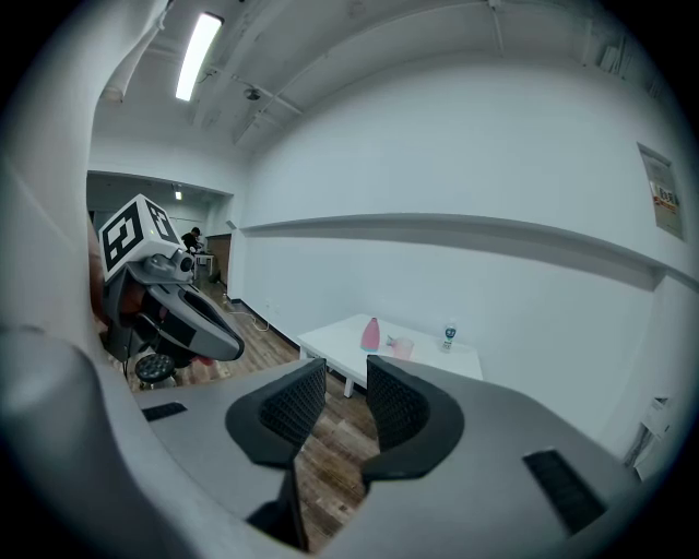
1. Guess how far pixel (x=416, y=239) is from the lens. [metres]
1.06 metres
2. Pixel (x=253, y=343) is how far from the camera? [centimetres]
186 centimetres
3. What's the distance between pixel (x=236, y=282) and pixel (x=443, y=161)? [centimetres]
372 centimetres
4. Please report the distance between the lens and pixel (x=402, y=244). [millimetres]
1118 millimetres
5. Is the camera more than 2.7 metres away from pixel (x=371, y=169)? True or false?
false
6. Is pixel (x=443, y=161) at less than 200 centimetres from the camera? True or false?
true
